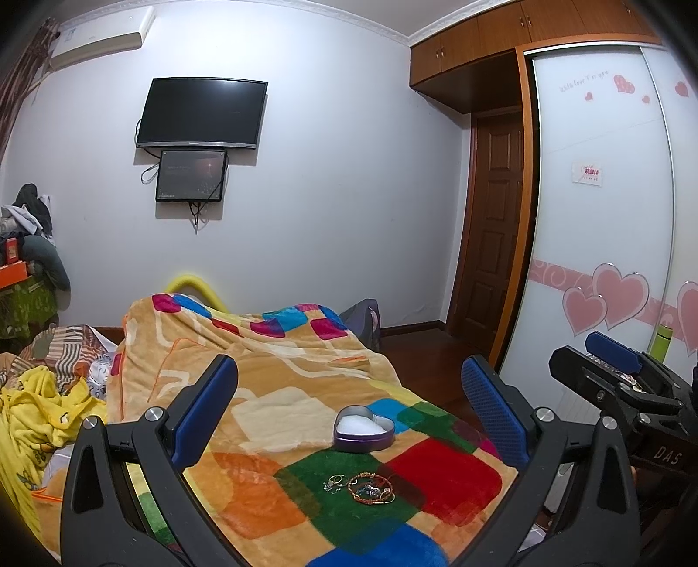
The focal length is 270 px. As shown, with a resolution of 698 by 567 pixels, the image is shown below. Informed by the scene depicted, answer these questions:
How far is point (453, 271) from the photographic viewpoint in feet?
7.411

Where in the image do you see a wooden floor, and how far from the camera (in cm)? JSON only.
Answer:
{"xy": [419, 349], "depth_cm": 199.2}

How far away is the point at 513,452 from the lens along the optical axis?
0.063 metres

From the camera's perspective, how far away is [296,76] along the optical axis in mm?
1318

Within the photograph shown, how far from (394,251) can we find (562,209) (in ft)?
4.114

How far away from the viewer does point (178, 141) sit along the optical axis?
107.9cm

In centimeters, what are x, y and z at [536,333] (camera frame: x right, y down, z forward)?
(87.5, 24.6, 101.8)

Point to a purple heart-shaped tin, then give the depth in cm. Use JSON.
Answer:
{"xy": [364, 433], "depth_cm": 37.9}

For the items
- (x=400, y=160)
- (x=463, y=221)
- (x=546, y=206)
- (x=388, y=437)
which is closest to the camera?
(x=388, y=437)

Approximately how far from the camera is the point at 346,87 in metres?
1.473

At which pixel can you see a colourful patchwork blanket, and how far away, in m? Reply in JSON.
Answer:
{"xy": [279, 393], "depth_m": 0.483}

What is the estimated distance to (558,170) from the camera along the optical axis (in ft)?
2.818

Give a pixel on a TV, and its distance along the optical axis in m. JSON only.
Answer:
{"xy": [203, 114], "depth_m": 1.096}

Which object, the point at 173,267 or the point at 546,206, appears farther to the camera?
the point at 173,267

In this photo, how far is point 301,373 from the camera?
0.554 meters

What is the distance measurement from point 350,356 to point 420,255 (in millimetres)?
1486

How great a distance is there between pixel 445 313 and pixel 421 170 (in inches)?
50.37

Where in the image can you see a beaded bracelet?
[371, 481]

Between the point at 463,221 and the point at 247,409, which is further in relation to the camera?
the point at 463,221

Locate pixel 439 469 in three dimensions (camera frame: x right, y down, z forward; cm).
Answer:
(13.5, 28.2, 31.1)

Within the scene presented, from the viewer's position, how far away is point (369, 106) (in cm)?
158.1
